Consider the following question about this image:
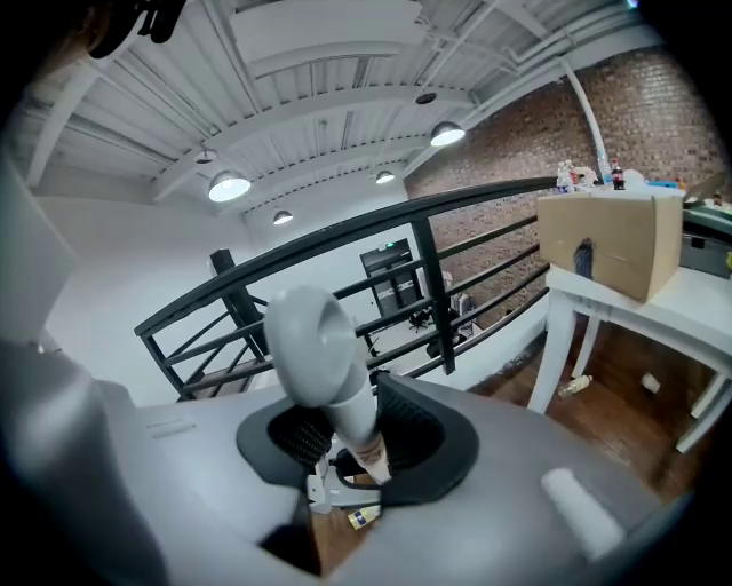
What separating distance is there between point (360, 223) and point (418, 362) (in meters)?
4.586

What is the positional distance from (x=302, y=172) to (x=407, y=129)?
275.5cm

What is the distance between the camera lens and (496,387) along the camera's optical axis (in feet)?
2.393

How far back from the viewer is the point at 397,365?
440.8 centimetres

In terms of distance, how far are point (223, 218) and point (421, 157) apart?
18.500 feet

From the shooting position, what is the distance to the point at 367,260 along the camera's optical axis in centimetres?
623.2

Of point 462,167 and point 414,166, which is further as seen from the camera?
point 414,166

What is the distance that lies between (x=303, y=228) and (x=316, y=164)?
2.320 metres

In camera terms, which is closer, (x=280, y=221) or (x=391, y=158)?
(x=280, y=221)

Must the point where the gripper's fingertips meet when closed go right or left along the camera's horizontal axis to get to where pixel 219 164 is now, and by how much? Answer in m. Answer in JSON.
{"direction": "left", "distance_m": 2.444}

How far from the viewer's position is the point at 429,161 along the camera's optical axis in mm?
4096

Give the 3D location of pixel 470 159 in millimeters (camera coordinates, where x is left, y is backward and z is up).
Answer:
(-2382, -2860, 2783)

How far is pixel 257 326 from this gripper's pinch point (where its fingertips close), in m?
0.645

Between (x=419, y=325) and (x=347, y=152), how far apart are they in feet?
19.782

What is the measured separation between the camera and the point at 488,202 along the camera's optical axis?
2969 mm

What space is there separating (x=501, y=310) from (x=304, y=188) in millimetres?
6739

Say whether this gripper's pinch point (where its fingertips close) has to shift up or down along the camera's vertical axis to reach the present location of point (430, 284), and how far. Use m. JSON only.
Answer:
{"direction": "up", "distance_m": 0.067}

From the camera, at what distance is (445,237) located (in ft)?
16.343

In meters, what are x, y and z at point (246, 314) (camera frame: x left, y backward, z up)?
(1.169, -1.570, -0.270)

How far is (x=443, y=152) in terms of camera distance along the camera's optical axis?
11.355ft

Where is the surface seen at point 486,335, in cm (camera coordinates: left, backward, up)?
(-72.2, -84.4, -27.6)

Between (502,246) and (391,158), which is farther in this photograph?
(391,158)

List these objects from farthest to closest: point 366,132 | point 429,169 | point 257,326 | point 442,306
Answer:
point 429,169 → point 366,132 → point 442,306 → point 257,326

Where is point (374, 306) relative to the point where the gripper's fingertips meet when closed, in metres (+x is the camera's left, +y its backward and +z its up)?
(-0.529, -6.447, -0.649)

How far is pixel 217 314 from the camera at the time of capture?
2.573 meters

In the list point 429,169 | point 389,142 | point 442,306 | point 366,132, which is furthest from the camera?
point 429,169

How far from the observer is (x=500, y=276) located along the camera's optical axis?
3.441m
